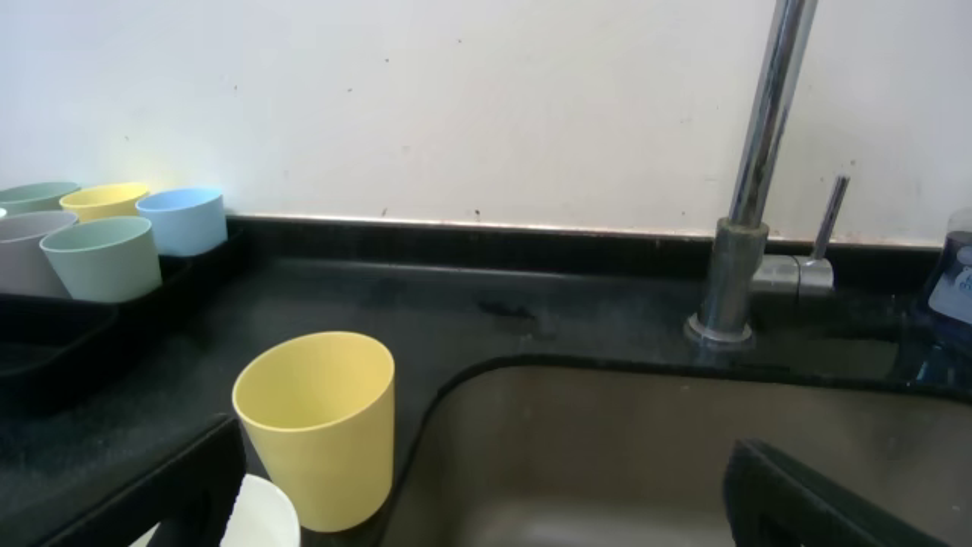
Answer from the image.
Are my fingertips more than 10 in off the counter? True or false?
False

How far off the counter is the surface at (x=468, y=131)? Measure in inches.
Approximately 5.7 in

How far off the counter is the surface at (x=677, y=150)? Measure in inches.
Approximately 5.1 in

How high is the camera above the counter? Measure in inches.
Approximately 9.6 in

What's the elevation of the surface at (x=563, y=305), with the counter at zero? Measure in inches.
Approximately 0.0 in

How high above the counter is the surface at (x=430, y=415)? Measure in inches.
Approximately 0.0 in

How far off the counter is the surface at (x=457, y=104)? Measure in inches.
Approximately 6.7 in

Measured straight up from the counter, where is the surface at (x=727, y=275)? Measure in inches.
Approximately 2.3 in

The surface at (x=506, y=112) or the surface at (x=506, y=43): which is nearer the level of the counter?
The surface at (x=506, y=112)

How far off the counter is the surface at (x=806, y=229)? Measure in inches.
Approximately 2.0 in

